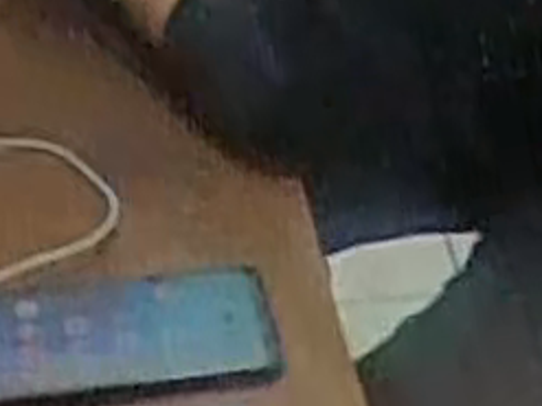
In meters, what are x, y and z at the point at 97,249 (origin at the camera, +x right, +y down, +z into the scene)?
(-0.096, 0.025, 0.827)

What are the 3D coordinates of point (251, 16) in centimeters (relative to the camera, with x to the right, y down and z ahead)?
(-1.4, -12.4, 101.2)

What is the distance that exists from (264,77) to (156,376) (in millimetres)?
410

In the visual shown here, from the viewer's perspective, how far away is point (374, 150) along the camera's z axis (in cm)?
123.8

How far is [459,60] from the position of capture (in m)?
1.13

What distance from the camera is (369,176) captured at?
128.6cm

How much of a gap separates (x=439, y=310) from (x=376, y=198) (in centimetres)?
22.3

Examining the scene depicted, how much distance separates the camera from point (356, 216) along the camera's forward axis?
4.481ft

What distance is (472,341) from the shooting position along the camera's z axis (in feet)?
3.78

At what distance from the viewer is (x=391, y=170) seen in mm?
1278

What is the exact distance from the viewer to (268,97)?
115.5cm

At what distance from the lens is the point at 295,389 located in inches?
29.78

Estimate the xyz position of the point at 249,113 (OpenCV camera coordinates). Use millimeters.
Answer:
(-17, -70, 1183)

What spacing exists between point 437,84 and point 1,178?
0.38 m

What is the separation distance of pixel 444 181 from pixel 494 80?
0.16 m

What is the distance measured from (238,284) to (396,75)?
37.1cm

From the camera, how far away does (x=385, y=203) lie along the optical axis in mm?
1342
